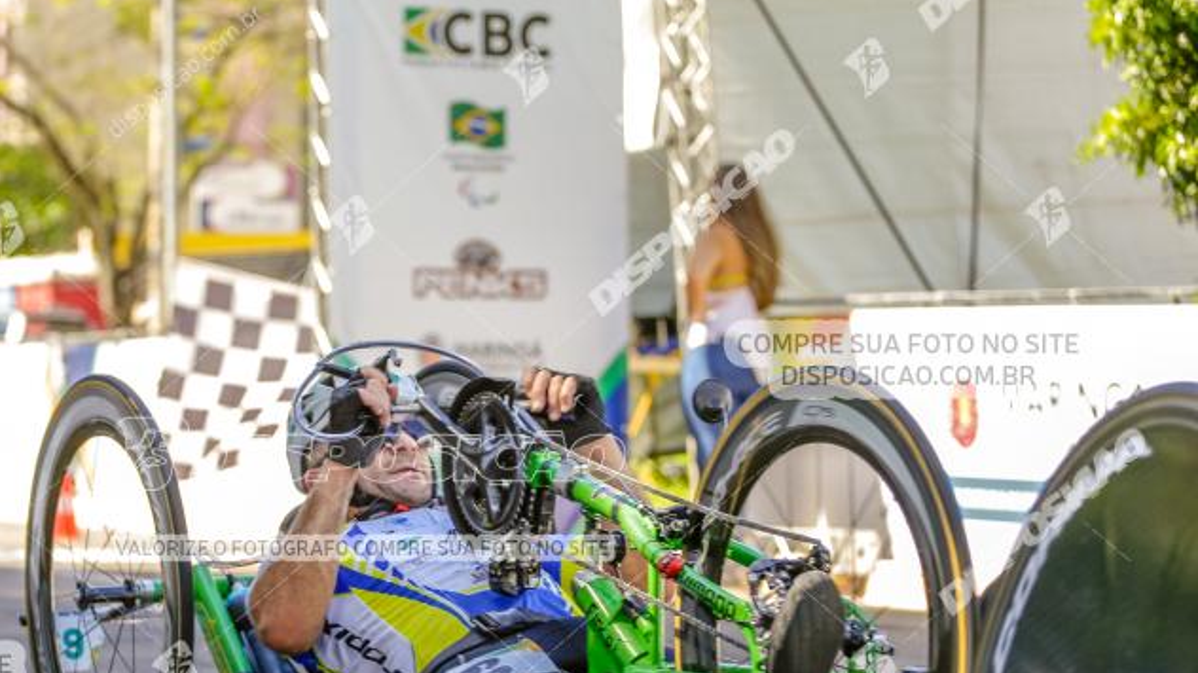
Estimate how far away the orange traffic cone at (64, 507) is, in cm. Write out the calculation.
Edges: (69, 471), (65, 544)
Physical span ≈ 18.6 cm
Apparent span = √((69 − 65)² + (544 − 471)²) = 73 px
Focal length ≈ 2570 px
Distance = focal length × physical span ÷ apparent span = 2570 × 18.6 ÷ 73 = 654.8 cm
